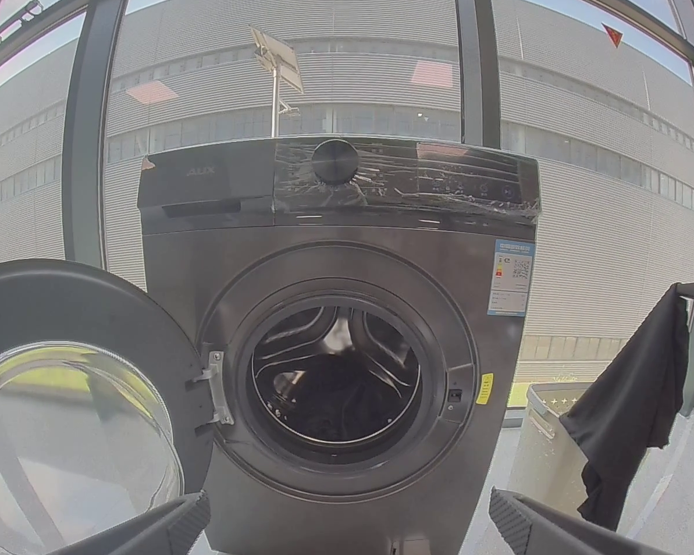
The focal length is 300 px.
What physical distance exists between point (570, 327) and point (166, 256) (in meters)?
1.40

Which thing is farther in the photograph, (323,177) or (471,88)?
(471,88)

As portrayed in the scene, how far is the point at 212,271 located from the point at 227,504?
18.12 inches

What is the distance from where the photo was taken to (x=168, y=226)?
41.5 cm

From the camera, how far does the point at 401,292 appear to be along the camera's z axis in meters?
0.43

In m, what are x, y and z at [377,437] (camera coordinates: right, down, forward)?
(0.061, 0.302, 0.520)

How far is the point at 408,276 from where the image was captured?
0.42 meters

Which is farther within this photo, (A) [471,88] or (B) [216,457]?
(A) [471,88]

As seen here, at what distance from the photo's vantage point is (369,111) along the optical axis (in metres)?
1.05

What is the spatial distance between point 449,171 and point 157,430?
49.3 centimetres

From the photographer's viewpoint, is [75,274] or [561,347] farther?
[561,347]

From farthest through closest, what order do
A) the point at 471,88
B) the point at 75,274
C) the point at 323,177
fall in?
the point at 471,88, the point at 323,177, the point at 75,274

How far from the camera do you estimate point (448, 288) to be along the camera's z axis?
0.42 metres

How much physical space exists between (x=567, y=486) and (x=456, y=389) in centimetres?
48.1

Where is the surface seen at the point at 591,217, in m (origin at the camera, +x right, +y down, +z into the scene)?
(0.985, -0.290, 1.040)

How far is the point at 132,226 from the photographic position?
1082 mm

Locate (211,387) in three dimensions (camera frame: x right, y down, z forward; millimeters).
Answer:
(-225, 174, 446)

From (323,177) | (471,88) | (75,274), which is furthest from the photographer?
(471,88)

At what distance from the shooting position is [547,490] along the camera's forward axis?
0.54 meters

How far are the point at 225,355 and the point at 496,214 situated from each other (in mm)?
455

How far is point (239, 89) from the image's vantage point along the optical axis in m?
1.06

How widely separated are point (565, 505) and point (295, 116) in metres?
1.46

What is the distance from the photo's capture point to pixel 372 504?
46.0cm
